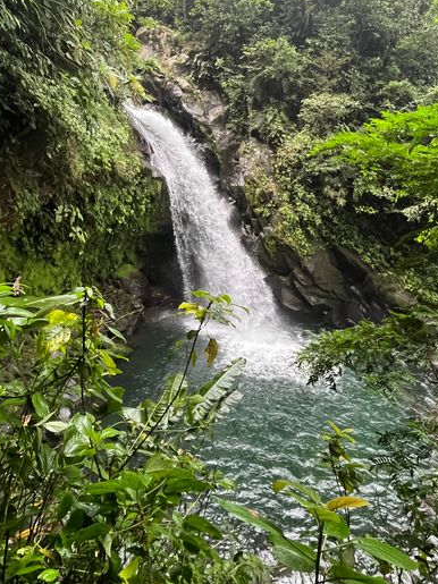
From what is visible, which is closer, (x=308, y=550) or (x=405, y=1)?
(x=308, y=550)

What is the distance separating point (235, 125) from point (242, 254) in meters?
3.98

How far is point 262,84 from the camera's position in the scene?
388 inches

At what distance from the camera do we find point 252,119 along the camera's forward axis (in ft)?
32.6

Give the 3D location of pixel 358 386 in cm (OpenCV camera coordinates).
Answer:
(211, 133, 592)

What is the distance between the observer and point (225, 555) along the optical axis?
279 cm

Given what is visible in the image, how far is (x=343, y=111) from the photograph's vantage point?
8770 millimetres

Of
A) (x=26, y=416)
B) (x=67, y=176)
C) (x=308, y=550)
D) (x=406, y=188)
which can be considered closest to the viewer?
(x=308, y=550)

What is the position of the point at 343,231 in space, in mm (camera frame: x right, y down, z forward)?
(3023, -1576, 8799)

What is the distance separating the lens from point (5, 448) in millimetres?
1132

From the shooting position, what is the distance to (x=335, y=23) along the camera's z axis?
31.6 ft

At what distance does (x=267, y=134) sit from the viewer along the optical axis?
382 inches

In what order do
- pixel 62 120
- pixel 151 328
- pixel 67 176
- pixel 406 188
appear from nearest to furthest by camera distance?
pixel 406 188 < pixel 62 120 < pixel 67 176 < pixel 151 328

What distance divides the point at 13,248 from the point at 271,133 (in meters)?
7.47

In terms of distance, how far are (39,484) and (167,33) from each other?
15562mm

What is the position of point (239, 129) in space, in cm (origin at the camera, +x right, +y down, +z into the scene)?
(61, -486, 1007)

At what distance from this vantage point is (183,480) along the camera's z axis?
3.06 feet

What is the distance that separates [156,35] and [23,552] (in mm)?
15611

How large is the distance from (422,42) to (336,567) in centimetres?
1249

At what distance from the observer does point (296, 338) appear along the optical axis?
8076 millimetres

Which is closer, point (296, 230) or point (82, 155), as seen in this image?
point (82, 155)

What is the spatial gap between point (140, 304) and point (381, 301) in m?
5.40

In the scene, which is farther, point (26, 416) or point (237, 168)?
point (237, 168)
